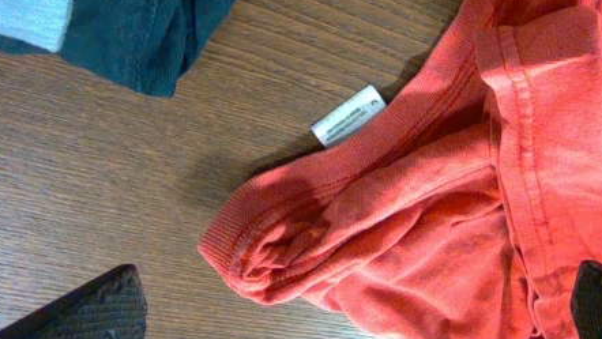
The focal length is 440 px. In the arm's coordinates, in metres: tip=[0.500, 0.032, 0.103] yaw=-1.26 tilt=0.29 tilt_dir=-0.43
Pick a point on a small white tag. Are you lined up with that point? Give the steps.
Small white tag: at (356, 110)
Spot straight below the gripper: (314, 149)
Gap right in the image: about 0.019 m
Gap up in the image: about 0.016 m
Image right, in the arm's axes = (cos(yaw), sin(yaw)) = (cos(-1.26), sin(-1.26)) = (0.306, -0.952)
Image up, in the arm's axes = (-sin(yaw), cos(yaw)) = (0.952, 0.306)
Move = gap right * image right + gap up * image up = 0.019 * (0.306, -0.952) + 0.016 * (0.952, 0.306) = (0.021, -0.013) m
Goal = tip + move = (0.500, 0.032) + (0.021, -0.013) = (0.521, 0.019) m
Length of the move = sqrt(0.021^2 + (-0.013)^2) = 0.025 m
Lined up (within 0.02 m)? 0.025 >= 0.02, so no
